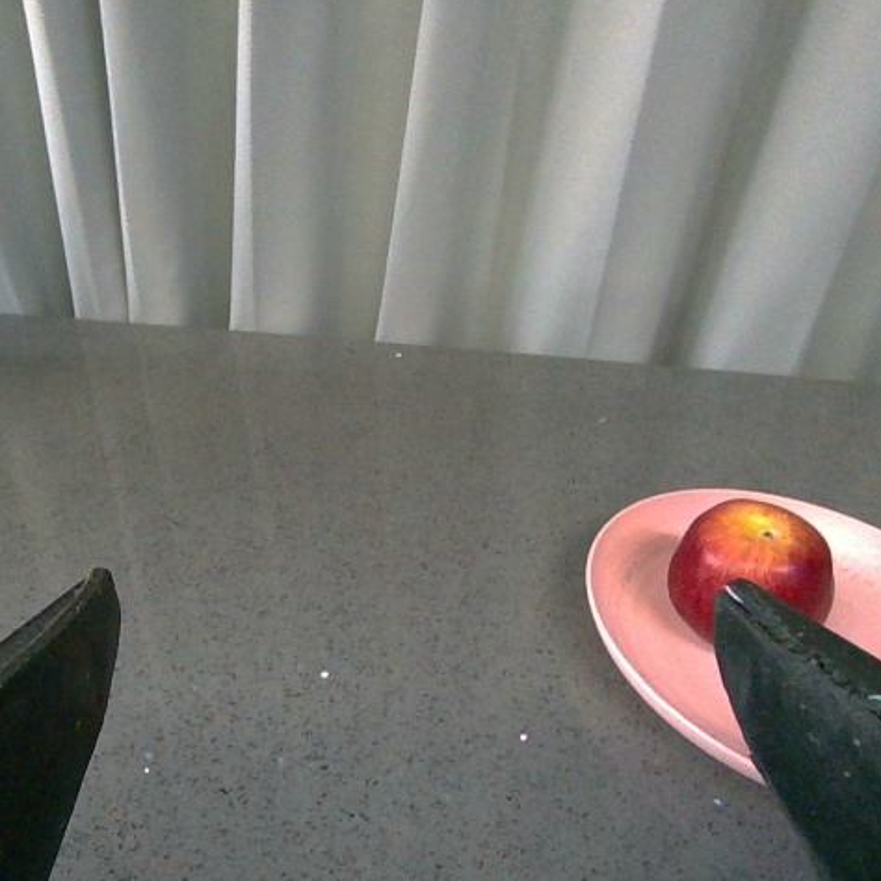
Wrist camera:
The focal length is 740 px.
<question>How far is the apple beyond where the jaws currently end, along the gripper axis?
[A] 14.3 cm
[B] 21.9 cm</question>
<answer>B</answer>
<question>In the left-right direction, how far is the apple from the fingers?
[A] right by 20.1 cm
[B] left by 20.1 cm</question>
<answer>A</answer>
